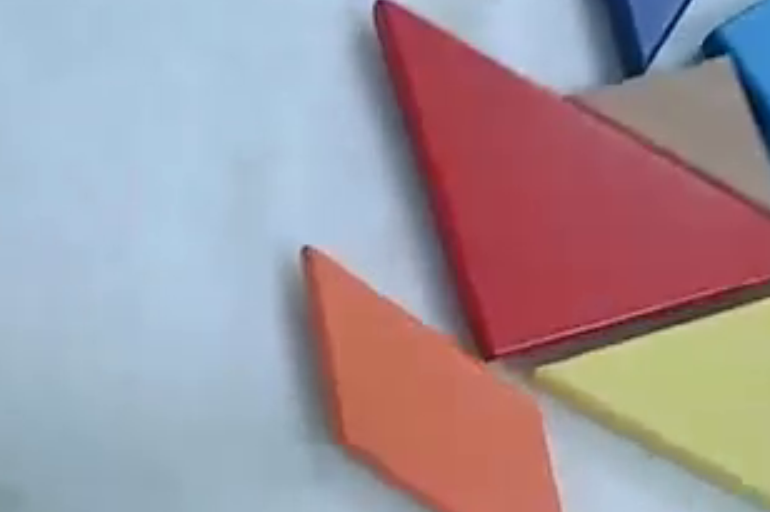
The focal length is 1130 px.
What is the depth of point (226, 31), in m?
0.21
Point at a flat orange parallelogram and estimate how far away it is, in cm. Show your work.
Location: (433, 413)
Endpoints: (394, 486), (480, 364)
Apparent size = √((480 − 394)² + (486 − 364)²) = 149 px
Real size ≈ 2.8 cm
Distance = focal length × real size ÷ apparent size = 1130 × 2.8 ÷ 149 = 21.2 cm
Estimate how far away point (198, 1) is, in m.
0.21
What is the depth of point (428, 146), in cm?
21.3
